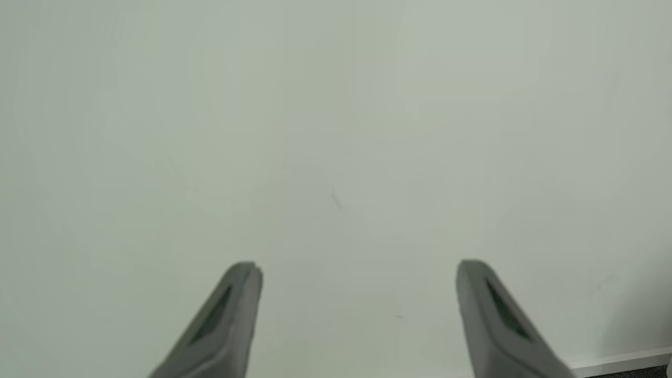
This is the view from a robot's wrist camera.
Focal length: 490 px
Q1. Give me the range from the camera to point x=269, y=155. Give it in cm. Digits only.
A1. 53.8

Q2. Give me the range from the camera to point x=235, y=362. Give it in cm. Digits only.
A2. 8.4

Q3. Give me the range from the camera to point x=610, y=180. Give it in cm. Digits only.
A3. 60.4

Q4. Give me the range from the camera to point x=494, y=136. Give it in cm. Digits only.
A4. 56.3

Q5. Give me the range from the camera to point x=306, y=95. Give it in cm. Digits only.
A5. 52.2

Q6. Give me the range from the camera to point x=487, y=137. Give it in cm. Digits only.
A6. 56.4

